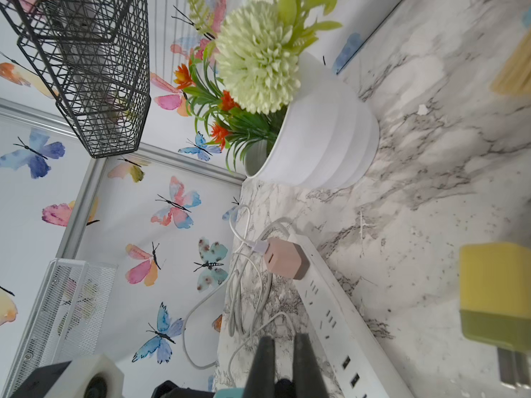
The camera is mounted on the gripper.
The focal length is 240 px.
Need depth of the teal charger at (229, 397) from the camera.
a. 4.9 cm b. 15.4 cm c. 8.7 cm
-> b
Can the hand, opened 11 cm, get around the plug at (286, 261)?
a. No b. Yes
-> b
What's the camera depth reading for the plug at (286, 261)?
a. 27.0 cm b. 38.9 cm c. 18.7 cm
-> a
